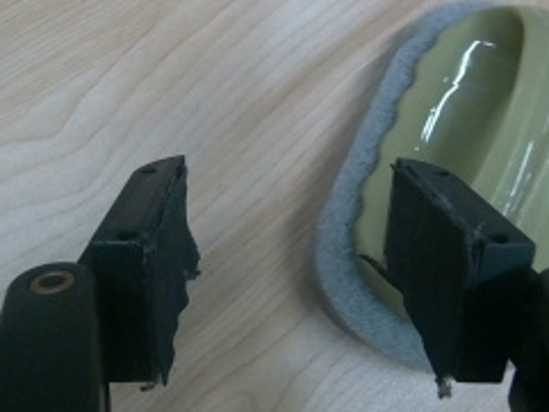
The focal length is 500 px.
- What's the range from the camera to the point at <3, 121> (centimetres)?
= 18.1
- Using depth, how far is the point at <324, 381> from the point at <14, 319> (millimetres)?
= 127
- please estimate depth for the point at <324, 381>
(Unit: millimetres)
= 170
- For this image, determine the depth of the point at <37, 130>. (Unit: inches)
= 7.1
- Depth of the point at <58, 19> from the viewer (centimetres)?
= 19.3
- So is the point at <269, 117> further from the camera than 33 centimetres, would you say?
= No.
